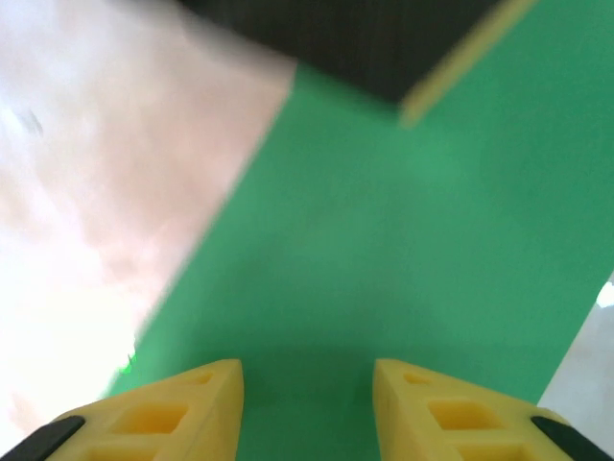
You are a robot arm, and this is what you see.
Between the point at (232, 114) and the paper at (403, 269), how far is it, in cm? 6.1cm
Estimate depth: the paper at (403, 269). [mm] 98mm
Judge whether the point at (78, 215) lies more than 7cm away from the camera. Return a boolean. true
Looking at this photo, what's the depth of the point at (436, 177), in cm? 10.0cm
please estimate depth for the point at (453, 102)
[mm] 101mm
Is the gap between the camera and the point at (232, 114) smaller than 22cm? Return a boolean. true
